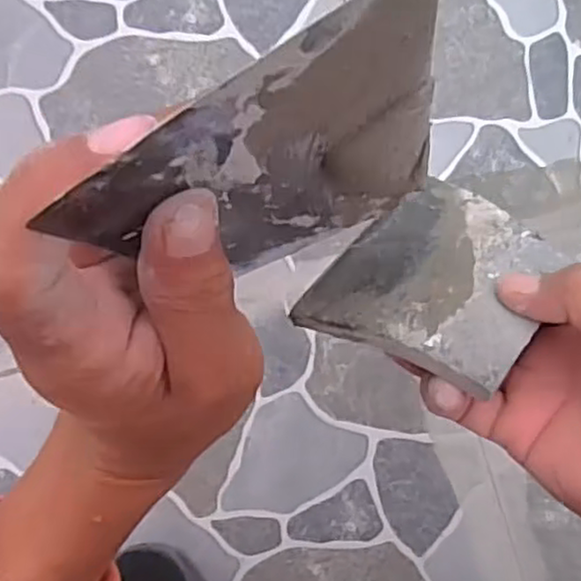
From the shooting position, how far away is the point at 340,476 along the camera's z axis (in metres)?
0.525

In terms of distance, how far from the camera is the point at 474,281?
0.263 metres

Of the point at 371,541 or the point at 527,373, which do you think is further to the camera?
the point at 371,541

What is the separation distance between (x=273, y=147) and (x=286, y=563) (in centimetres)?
42.4

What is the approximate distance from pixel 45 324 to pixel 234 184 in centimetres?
5.6

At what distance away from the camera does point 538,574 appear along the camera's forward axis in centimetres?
51.0

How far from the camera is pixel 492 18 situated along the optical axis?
52.5 cm

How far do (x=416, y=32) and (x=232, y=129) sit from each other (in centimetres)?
4.5

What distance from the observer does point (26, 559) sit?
0.261 m

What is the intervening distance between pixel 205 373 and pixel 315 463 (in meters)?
0.342

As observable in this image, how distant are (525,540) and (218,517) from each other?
9.29 inches

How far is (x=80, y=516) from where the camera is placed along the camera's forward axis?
0.844 feet

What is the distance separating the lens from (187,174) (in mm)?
167

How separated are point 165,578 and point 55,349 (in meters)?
0.386

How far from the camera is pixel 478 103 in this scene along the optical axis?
0.524 meters

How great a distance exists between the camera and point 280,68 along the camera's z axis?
0.456 feet

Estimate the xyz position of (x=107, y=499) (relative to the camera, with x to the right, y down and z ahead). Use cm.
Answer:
(-6.2, 7.4, 25.7)

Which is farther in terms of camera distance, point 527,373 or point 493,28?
point 493,28

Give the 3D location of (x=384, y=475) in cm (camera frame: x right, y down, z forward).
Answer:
(7.4, 14.3, 52.3)

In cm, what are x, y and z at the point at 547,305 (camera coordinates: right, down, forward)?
(9.4, 0.6, 24.2)
